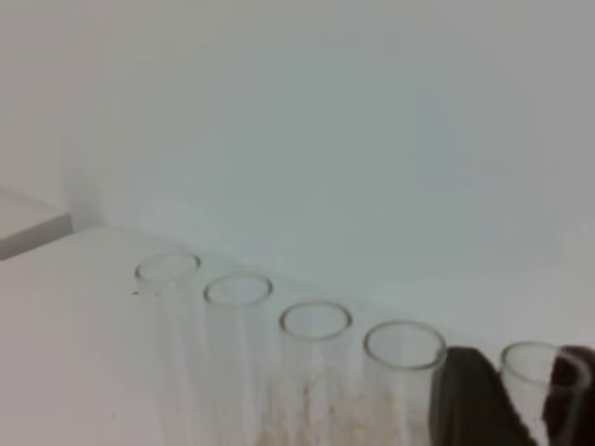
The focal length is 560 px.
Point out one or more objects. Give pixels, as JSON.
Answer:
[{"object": "test tube", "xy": [544, 367]}]

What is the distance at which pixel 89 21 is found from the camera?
0.494 meters

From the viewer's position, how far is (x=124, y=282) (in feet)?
1.548

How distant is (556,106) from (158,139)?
1.049ft

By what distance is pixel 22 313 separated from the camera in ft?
1.404

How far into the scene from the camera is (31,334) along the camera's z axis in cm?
40.2

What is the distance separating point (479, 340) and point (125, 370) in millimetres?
235

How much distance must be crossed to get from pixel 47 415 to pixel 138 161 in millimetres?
261

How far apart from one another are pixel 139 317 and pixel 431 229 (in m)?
0.220

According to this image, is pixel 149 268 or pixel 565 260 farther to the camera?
pixel 149 268

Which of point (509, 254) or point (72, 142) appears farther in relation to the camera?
point (72, 142)

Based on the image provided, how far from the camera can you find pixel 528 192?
1.122 ft

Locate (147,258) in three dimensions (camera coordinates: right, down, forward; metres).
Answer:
(-0.127, 0.018, 0.515)

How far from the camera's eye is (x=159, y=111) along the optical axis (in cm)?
48.8

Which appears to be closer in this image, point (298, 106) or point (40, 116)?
point (298, 106)

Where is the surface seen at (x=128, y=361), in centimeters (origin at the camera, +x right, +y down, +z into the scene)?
(-10.4, 8.0, 37.2)

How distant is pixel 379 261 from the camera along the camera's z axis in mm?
415

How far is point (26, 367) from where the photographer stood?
368 millimetres
